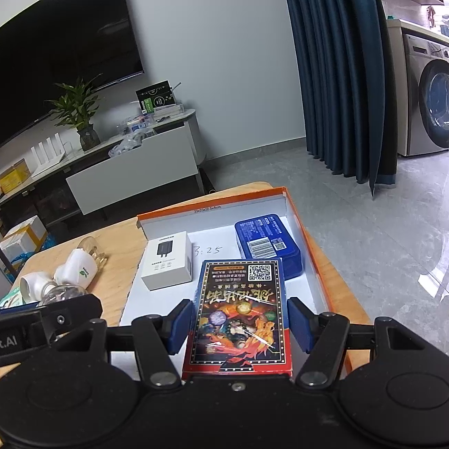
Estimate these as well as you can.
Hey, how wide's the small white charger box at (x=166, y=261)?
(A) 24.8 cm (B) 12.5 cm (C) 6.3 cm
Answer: (C)
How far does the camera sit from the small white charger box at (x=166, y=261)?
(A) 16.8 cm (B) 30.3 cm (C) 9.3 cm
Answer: (B)
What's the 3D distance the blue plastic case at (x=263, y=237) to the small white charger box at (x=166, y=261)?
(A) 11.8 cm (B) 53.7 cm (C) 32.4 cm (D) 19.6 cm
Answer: (A)
